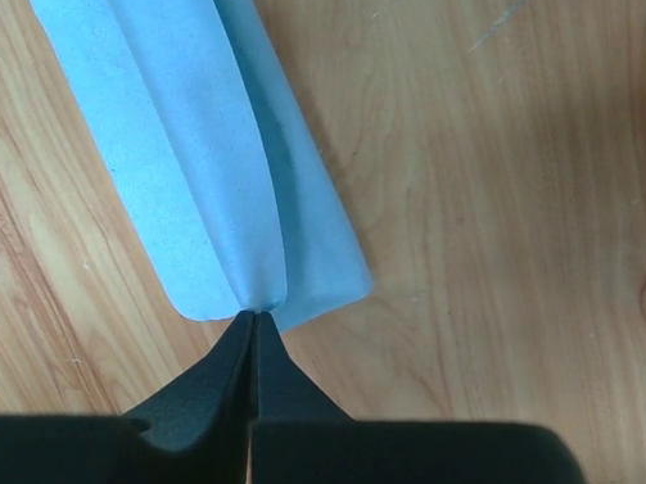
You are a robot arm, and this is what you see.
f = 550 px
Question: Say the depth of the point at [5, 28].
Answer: roughly 6 in

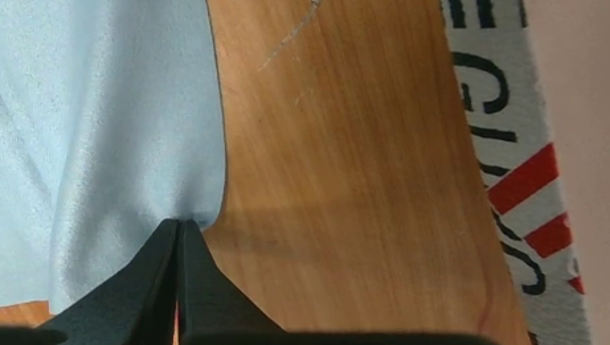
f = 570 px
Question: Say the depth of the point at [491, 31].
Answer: roughly 3 in

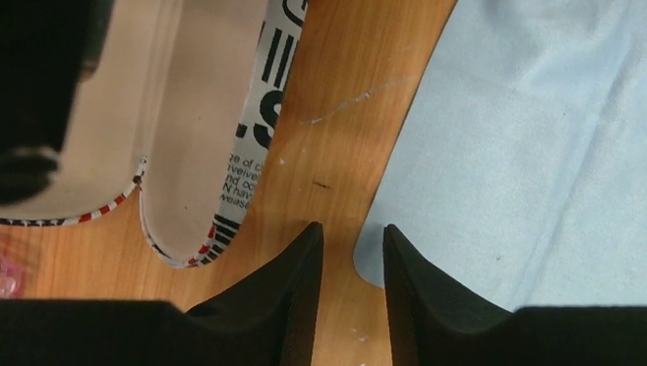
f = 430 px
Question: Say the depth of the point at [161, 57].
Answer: roughly 6 in

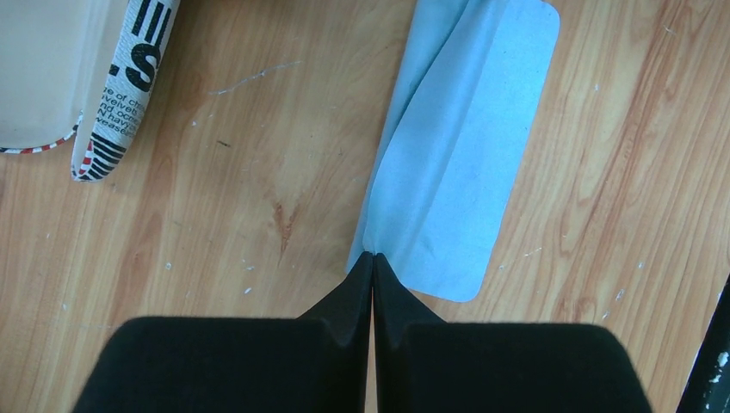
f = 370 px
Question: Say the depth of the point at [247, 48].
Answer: roughly 7 in

